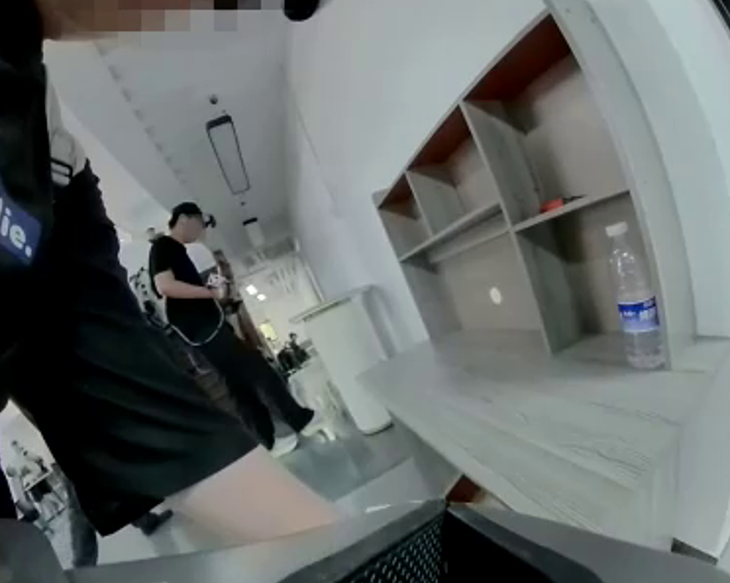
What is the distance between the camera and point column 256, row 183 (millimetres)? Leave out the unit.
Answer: 3768
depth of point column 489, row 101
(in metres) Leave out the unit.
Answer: 0.535
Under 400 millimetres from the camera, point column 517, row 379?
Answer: no
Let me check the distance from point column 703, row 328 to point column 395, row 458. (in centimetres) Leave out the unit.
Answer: 124.3
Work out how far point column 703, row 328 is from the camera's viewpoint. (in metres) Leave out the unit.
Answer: 0.287
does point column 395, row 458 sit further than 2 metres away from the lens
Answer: no
